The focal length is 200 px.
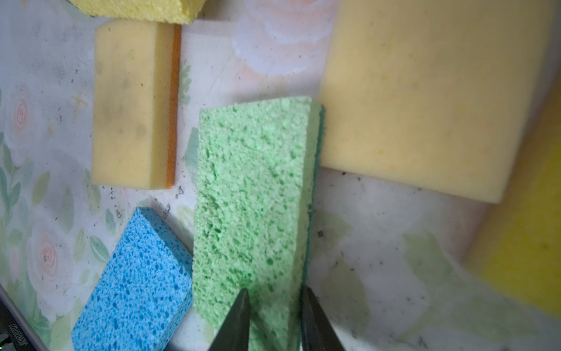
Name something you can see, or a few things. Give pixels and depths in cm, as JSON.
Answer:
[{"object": "light green sponge", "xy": [252, 194], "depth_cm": 8.9}]

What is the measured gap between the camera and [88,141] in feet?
0.640

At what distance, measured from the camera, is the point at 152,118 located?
0.425 feet

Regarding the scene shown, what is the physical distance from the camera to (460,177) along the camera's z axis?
0.070m

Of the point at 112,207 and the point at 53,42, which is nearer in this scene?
the point at 112,207

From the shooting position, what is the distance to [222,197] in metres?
0.101

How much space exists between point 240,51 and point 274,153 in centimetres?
8.6

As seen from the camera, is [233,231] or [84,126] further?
[84,126]

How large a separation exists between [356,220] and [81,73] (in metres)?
0.285

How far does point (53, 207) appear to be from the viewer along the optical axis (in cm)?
22.4

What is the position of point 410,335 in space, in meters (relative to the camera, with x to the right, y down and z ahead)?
(0.065, 0.066, 0.093)

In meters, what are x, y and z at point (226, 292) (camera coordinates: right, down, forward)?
(-0.025, 0.052, 0.103)

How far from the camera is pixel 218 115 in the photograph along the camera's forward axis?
99mm

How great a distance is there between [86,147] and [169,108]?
12.9cm

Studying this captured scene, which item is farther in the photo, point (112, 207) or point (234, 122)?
point (112, 207)

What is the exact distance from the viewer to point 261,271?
0.087 metres

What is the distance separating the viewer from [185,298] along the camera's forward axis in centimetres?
12.4

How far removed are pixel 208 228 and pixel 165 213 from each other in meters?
0.068
